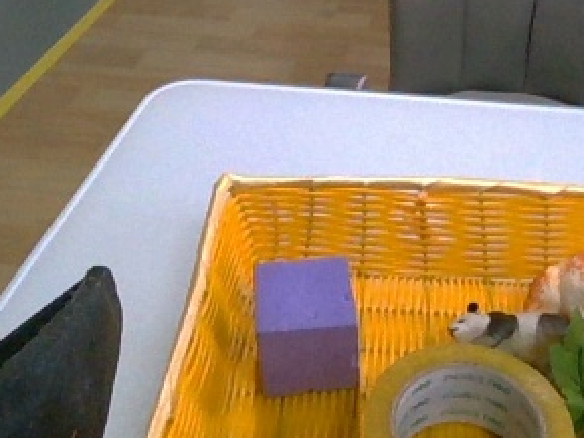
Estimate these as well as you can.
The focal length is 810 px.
**Along the camera's depth axis, how much farther is the spot at pixel [380, 313] than the spot at pixel [292, 340]? (Unit: cm)**
8.5 cm

**farther from camera: the spot at pixel [188, 89] or the spot at pixel [427, 398]?**
the spot at pixel [188, 89]

**In terms of depth, which comes first from the camera: the spot at pixel [413, 59] or the spot at pixel [490, 241]?**
the spot at pixel [490, 241]

**Estimate depth: the spot at pixel [172, 122]. (Unit: cm)**
80.5 cm

**Please give distance of the spot at pixel [188, 89] from the spot at pixel [427, 398]. (Unit: cm)**
49.3 cm

